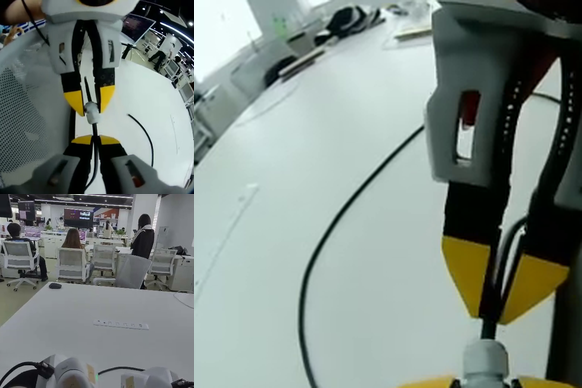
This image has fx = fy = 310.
closest to cam between the spot at (315, 337) and the spot at (247, 306)? the spot at (315, 337)
What's the distance from my viewpoint to the spot at (318, 151), in cm? about 60.4 cm
For this image, determine the depth of the spot at (545, 138). I need it in cm. about 38.0 cm
Which is nearest the camera out of the spot at (228, 121) and the spot at (466, 318)? the spot at (466, 318)
What's the depth of the spot at (268, 12) in this frame, in cm? about 232.1 cm
If I drew a straight line from the spot at (318, 151) to the spot at (268, 12), how long would it be, in cm? about 252.6 cm
